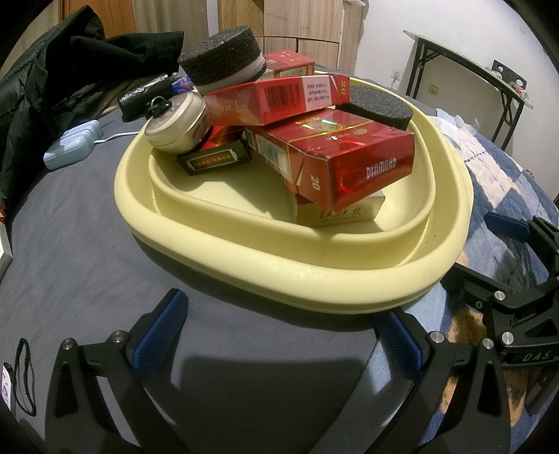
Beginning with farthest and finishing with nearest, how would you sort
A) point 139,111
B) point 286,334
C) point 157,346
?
point 139,111
point 286,334
point 157,346

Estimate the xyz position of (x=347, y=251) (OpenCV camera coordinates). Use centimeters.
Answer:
(3.2, 1.0, 9.4)

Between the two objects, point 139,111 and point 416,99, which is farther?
point 416,99

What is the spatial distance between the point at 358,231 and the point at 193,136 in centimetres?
12.4

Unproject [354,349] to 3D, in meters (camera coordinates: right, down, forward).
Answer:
(0.039, 0.059, 0.090)

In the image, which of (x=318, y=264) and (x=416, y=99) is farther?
(x=416, y=99)

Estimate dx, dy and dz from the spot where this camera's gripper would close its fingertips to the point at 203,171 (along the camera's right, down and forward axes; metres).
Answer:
(-0.055, -0.080, 0.026)

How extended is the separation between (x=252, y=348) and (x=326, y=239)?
62 millimetres

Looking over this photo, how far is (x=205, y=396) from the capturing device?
2.98 inches

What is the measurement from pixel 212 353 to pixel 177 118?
13.7 cm

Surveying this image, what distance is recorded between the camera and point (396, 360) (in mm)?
74

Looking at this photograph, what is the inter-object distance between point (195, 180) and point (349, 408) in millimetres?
179

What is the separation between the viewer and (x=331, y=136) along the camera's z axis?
84mm

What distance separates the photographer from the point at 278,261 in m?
0.079

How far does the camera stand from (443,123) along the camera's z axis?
0.659ft

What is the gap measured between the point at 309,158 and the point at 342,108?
101mm

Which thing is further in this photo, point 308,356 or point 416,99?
point 416,99

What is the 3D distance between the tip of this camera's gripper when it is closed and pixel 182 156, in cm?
11.2

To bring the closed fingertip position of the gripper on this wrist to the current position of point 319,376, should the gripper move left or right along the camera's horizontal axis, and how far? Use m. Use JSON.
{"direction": "right", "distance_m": 0.021}

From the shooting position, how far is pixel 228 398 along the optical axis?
76 millimetres

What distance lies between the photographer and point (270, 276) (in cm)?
7.7

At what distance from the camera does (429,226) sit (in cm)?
11.1

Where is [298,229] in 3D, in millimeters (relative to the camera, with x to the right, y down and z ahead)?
(10, 0, 94)

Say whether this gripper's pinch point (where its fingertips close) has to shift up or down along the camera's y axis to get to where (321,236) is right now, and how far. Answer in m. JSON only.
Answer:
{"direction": "up", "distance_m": 0.032}

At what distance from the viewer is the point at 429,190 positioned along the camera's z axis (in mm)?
111

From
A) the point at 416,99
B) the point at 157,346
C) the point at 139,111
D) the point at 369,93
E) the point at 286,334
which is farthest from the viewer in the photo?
the point at 416,99

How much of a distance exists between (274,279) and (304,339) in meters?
0.041
